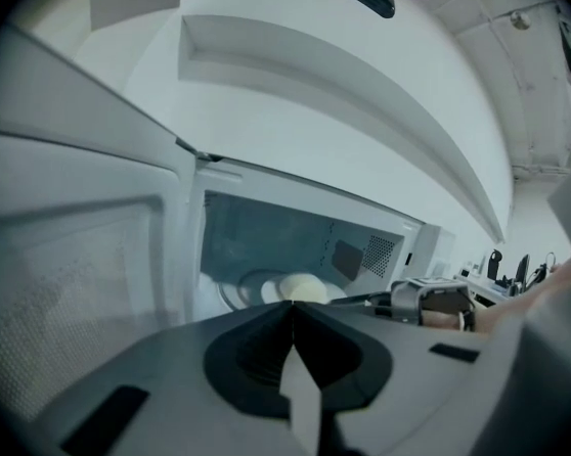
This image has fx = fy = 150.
Check which of pixel [326, 164] and pixel [242, 260] is farther from the camera. Return JSON. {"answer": "pixel [326, 164]"}
Checking: how far is pixel [380, 228] from my camera right now in metres? Return JSON. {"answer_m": 0.189}
Would pixel [214, 125] be farther from the viewpoint than pixel [312, 210]? Return JSON. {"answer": true}
Say which is more distant from the camera: pixel [356, 219] or pixel [371, 244]. Return JSON. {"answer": "pixel [371, 244]"}
